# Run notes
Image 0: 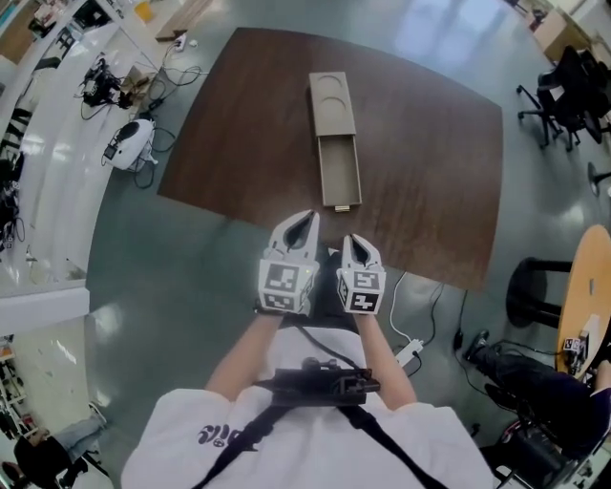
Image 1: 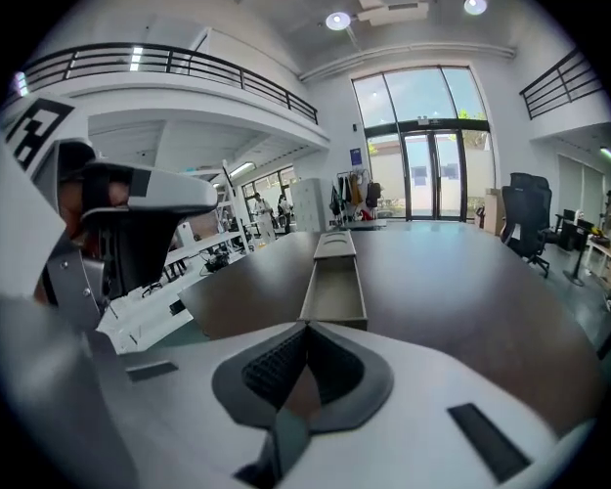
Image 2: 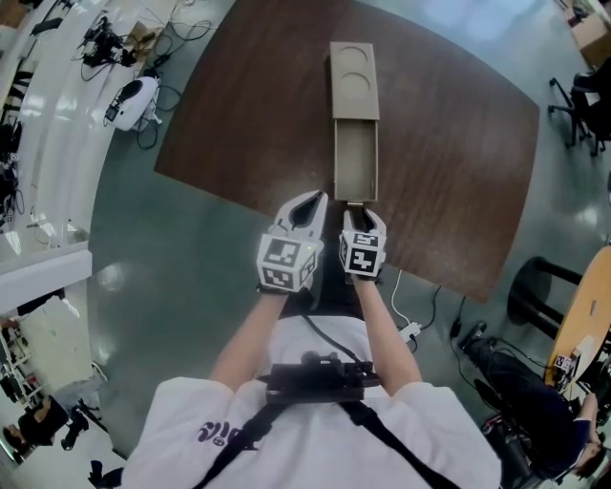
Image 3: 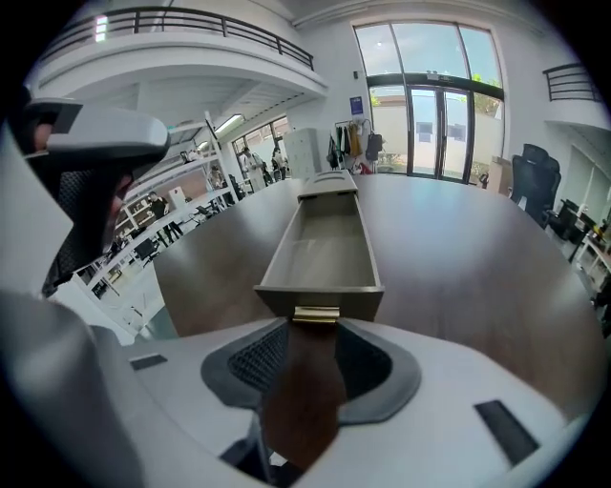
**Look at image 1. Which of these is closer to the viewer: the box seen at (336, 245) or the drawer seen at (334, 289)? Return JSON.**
{"value": "drawer"}

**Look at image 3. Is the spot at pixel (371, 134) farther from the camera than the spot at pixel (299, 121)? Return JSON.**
{"value": false}

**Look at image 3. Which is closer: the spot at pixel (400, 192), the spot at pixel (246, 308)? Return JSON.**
{"value": "spot at pixel (246, 308)"}

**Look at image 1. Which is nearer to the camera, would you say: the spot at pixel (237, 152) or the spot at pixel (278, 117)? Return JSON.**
{"value": "spot at pixel (278, 117)"}

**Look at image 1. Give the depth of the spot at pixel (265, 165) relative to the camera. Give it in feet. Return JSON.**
{"value_ft": 16.8}

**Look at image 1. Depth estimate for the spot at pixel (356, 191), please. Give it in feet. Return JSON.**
{"value_ft": 11.7}

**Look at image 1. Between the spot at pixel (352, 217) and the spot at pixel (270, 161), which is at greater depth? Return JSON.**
{"value": "spot at pixel (270, 161)"}

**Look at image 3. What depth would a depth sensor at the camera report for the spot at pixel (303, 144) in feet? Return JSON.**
{"value_ft": 11.6}

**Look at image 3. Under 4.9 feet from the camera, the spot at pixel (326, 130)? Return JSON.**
{"value": false}

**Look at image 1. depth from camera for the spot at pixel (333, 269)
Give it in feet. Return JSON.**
{"value_ft": 1.3}

